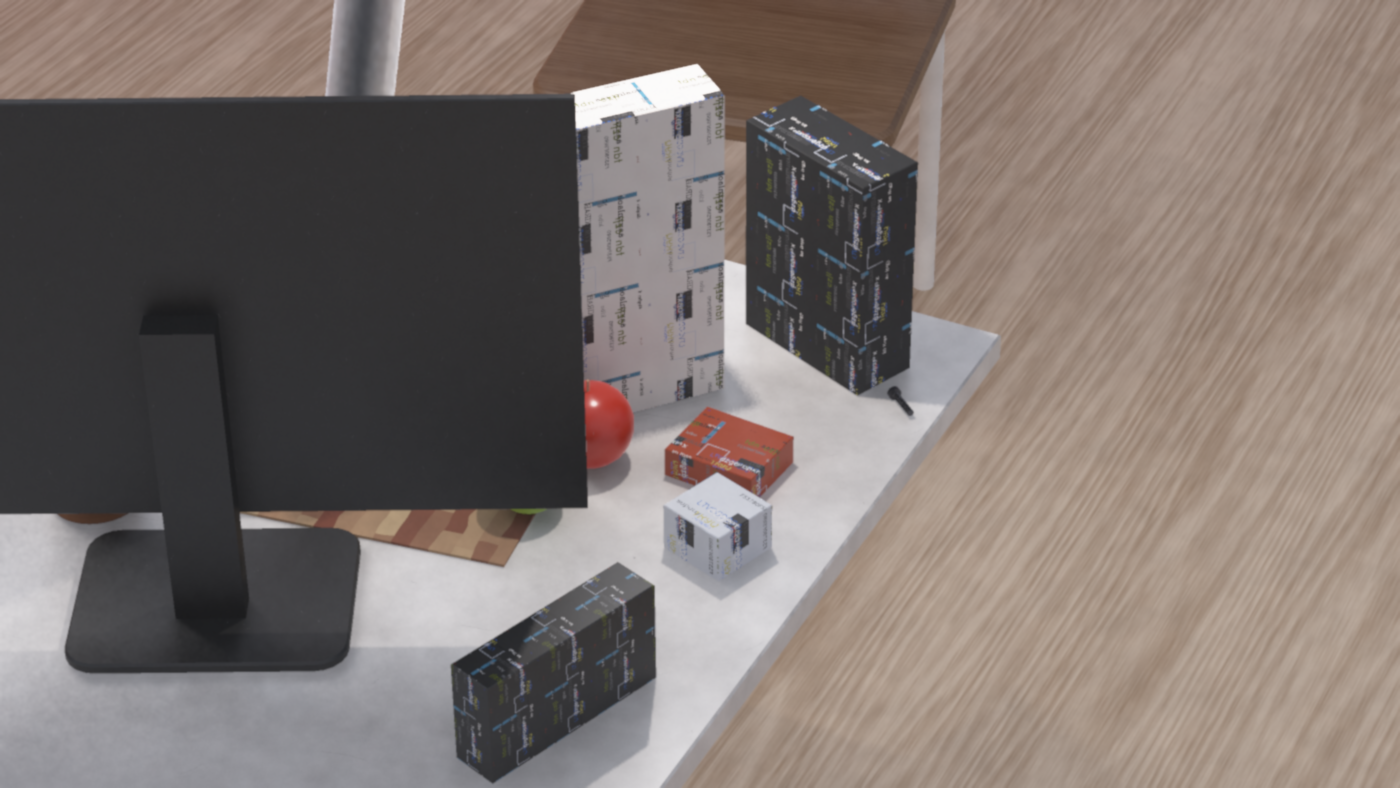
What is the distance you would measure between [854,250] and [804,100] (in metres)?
0.155

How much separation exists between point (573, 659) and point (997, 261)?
2.044 m

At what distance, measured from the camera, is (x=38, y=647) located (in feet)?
8.214

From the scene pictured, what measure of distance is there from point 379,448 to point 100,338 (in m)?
0.226

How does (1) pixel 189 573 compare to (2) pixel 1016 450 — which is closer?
(1) pixel 189 573

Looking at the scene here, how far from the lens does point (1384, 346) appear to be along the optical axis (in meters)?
4.165

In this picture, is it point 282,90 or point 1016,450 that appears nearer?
point 1016,450

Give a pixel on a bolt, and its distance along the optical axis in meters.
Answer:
(897, 396), 2.754 meters

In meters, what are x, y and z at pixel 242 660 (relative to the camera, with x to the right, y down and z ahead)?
(-0.351, 0.205, 2.475)

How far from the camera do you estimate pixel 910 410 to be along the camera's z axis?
2.737 metres

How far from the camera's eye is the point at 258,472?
97.05 inches

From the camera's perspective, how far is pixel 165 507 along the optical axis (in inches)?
96.47

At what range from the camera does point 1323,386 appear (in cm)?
409.4

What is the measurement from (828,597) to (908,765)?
29.9 cm

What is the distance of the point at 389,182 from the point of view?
231.3cm

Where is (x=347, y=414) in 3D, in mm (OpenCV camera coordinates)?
(-266, 15, 2434)

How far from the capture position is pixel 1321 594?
3757 millimetres

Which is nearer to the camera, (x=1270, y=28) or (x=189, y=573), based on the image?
(x=189, y=573)
